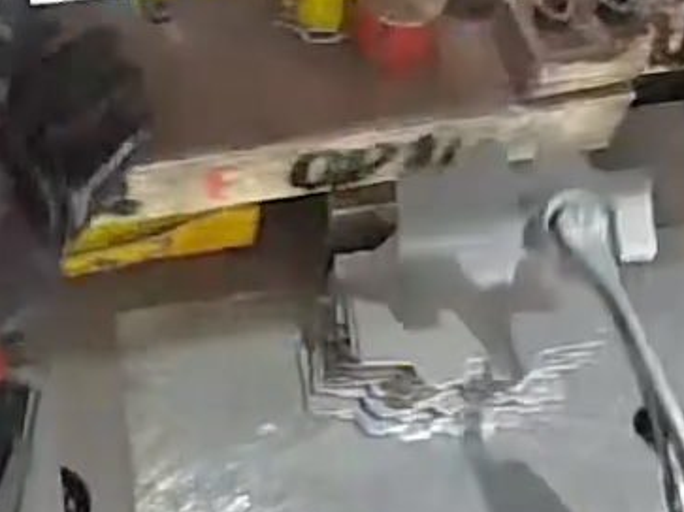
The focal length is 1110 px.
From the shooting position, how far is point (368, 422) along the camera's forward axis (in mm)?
571

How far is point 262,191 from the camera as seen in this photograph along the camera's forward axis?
1.711 feet

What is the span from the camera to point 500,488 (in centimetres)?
56.4

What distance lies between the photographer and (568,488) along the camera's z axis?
57.7cm

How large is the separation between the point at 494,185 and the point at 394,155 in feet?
0.23

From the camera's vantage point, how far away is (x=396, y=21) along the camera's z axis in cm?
49.1

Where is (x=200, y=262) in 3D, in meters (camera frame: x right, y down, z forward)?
(-0.077, 0.003, 0.600)

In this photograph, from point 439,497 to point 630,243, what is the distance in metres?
0.17

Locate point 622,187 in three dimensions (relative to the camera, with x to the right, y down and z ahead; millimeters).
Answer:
(120, -30, 482)

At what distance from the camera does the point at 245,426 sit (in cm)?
56.7

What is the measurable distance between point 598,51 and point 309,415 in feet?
0.76

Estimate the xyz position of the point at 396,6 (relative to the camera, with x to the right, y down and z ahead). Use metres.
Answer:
(0.025, -0.113, 0.495)

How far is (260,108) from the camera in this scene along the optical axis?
516 millimetres

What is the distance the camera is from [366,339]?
1.759 feet

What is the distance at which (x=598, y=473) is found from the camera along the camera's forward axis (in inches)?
22.52
